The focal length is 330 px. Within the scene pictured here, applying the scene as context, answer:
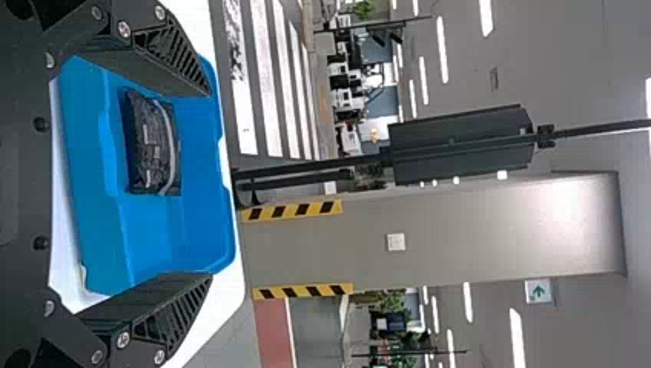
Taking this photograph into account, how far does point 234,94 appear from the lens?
274.2cm

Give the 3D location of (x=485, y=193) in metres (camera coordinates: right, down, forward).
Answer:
(1.108, 0.082, 2.374)

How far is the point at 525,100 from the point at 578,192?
152.1 centimetres

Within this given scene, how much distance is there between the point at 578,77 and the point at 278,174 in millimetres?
2460

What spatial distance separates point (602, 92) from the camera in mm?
2317

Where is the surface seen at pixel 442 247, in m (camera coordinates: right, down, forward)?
(0.818, 0.476, 2.426)

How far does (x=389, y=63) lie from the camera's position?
9446mm

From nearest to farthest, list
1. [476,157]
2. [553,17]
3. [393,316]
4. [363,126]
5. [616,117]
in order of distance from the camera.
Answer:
1. [476,157]
2. [616,117]
3. [553,17]
4. [393,316]
5. [363,126]

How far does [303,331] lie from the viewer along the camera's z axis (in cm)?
397.6

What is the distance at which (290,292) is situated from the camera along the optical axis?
2584 millimetres

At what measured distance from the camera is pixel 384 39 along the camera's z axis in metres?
6.945

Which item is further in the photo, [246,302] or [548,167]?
[548,167]

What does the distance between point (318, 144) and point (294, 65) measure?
76.58 inches

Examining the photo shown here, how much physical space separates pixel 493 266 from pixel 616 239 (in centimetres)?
82.5

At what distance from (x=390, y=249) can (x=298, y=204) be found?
77.1 cm

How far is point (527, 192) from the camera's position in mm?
2335

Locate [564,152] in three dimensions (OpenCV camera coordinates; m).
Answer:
(2.012, -0.259, 2.850)

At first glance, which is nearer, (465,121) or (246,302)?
(465,121)

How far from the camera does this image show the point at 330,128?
26.326ft

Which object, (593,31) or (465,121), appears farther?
(593,31)

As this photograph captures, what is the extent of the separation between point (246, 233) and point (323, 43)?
5487mm

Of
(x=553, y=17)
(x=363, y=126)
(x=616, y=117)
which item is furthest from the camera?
(x=363, y=126)

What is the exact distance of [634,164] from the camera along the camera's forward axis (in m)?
2.102
